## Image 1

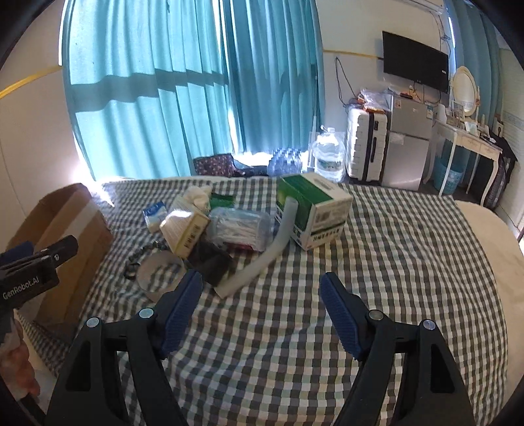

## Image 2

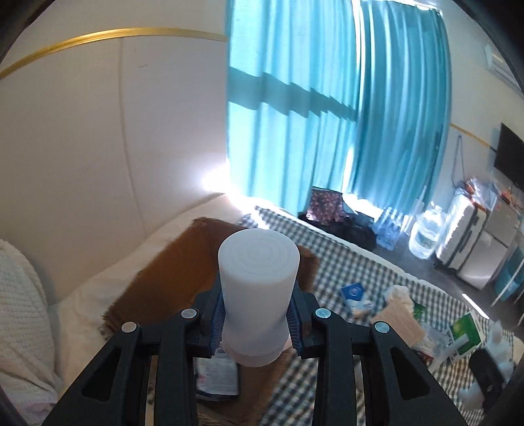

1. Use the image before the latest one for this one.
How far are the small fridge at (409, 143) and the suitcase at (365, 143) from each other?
~39 cm.
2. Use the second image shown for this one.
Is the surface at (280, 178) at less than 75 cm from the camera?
Nope.
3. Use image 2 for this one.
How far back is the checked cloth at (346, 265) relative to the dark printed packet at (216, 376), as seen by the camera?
~21 cm.
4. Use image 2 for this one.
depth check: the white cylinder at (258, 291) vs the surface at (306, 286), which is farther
The surface at (306, 286).
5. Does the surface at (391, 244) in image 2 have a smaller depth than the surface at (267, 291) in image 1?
Nope.
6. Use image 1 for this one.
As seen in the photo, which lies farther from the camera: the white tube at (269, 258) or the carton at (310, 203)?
The white tube.
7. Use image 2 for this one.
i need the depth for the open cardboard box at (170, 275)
~29 cm.
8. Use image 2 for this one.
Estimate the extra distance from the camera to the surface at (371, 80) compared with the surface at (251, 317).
~118 cm.
